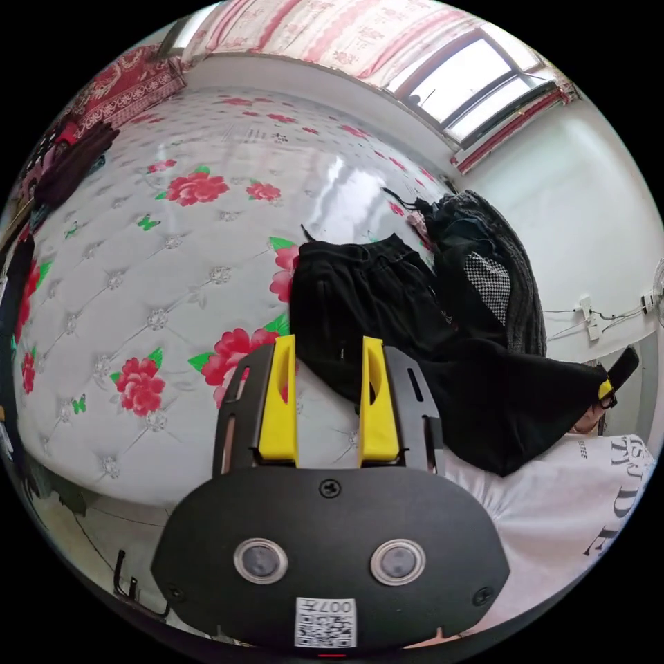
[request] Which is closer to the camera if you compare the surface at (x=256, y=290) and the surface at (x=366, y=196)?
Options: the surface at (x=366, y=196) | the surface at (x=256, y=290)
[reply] the surface at (x=256, y=290)
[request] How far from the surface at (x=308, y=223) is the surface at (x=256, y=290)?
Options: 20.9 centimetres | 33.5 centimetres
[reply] 20.9 centimetres
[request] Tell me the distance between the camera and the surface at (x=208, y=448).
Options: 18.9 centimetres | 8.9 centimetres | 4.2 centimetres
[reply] 18.9 centimetres
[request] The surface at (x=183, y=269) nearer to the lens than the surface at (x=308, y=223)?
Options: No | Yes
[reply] Yes
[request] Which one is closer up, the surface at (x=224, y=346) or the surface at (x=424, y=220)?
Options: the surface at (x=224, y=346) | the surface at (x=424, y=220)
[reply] the surface at (x=224, y=346)
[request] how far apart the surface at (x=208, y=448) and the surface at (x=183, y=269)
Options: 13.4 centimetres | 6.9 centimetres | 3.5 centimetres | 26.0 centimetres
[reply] 26.0 centimetres
